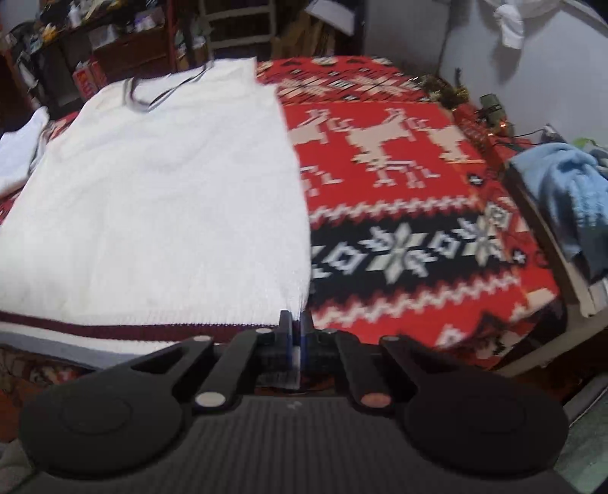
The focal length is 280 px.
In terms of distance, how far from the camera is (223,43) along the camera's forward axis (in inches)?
55.78

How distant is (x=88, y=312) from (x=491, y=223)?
405mm

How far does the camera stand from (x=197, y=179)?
0.921 feet

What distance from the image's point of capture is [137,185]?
281 mm

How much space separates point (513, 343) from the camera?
0.266m

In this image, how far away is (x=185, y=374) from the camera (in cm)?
6.6

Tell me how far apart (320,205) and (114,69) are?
1.874 m

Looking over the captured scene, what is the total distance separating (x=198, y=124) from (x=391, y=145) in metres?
0.255

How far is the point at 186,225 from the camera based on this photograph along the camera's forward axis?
0.248 metres

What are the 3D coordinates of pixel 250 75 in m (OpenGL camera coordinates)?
(-0.079, 0.317, -0.430)

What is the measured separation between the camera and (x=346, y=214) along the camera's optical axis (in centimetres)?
25.6

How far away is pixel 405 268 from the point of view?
0.223 metres

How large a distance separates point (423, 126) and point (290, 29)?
1.487 metres

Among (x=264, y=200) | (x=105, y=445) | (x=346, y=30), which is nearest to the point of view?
(x=105, y=445)

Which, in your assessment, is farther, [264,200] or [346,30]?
[346,30]

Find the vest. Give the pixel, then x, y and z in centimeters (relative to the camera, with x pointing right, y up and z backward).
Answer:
[160, 213], at (-13.4, 3.9, -25.7)

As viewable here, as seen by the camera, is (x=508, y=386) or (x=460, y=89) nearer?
(x=508, y=386)

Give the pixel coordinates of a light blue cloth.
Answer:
(566, 190)

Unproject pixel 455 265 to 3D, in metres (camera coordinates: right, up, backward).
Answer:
(0.143, -0.012, -0.222)
